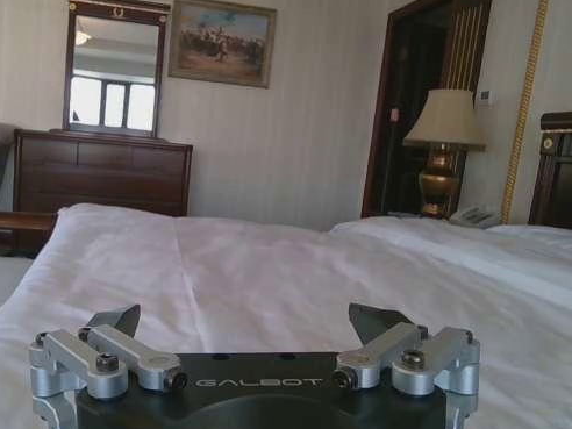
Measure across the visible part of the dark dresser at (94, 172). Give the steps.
Actual span ≈ 111.5 cm
Edges: (16, 170), (189, 175)
Span in the image = √((189 - 16)² + (175 - 170)²) = 173 px
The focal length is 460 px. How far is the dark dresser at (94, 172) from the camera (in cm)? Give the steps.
Depth = focal length × actual span / span in the image = 460 × 111.5 / 173 = 296.5 cm
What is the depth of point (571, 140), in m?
2.019
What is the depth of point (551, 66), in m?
2.193
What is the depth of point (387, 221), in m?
1.787
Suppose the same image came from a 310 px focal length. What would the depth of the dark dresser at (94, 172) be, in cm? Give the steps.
Depth = focal length × actual span / span in the image = 310 × 111.5 / 173 = 199.8 cm
